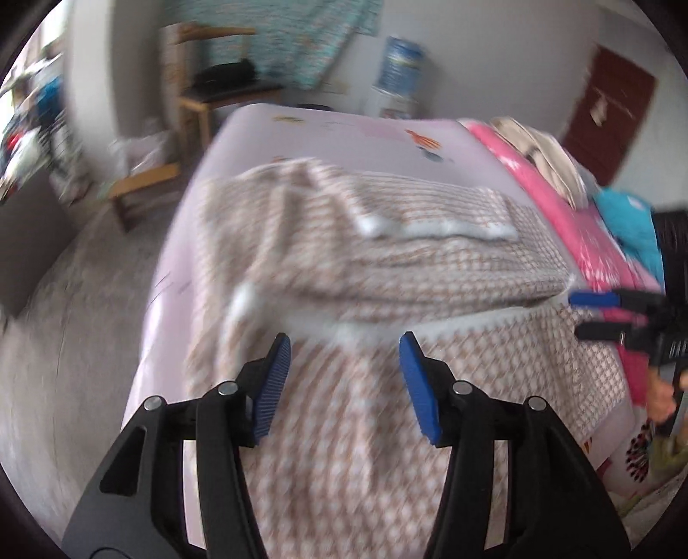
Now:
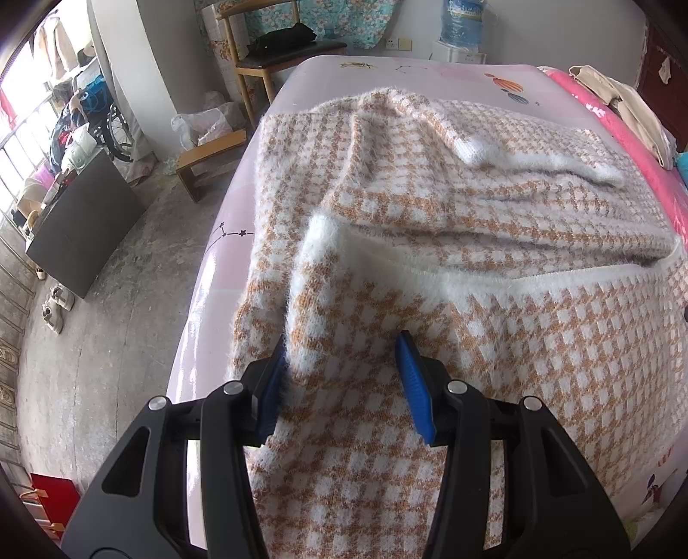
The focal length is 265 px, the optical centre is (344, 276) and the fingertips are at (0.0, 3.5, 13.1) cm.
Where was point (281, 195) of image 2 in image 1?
[217, 259]
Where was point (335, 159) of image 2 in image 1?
[259, 229]
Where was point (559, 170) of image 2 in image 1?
[449, 235]
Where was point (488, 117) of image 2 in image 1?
[393, 188]
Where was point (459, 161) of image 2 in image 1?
[360, 234]
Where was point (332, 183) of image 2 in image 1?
[256, 254]
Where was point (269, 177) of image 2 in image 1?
[207, 241]
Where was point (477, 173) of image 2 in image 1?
[375, 242]
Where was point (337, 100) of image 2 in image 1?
[265, 166]
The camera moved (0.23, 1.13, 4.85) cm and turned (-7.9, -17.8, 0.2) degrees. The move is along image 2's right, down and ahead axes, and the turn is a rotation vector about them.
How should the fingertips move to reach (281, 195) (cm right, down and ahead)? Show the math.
Match in image 1: (217, 259)
Lens distortion: too large to triangulate
Depth by eye ≈ 14.9 cm
Right of the camera ≈ -3.8 cm
Down from the camera ≈ -4.8 cm
From the fingertips = (right, down, depth) − fingertips = (-3.8, -4.8, 14.9) − (0.0, 3.5, 13.1) = (-3.8, -8.3, 1.8) cm
Would closing now pinch that exact spot? no
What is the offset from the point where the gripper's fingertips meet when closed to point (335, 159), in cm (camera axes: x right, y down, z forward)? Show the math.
Match in image 1: (259, 229)
Lens distortion: too large to triangulate
Depth by eye ≈ 16.6 cm
Right of the camera ≈ -0.6 cm
Down from the camera ≈ -7.9 cm
From the fingertips = (right, down, depth) − fingertips = (-0.6, -7.9, 16.6) − (0.0, 3.5, 13.1) = (-0.6, -11.4, 3.5) cm
Would closing now pinch that exact spot? no
